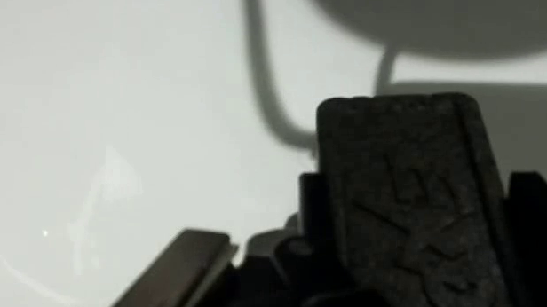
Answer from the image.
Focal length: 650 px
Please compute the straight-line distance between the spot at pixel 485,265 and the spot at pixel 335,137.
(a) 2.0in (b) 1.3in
(a)
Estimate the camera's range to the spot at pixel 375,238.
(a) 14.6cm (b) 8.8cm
(a)
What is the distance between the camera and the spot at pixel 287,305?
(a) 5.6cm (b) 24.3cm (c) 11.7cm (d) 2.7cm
(c)
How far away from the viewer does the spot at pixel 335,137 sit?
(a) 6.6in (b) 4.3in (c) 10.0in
(a)
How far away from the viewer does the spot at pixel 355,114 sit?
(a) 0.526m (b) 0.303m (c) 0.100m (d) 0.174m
(d)
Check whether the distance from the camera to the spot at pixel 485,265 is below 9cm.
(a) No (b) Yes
(a)
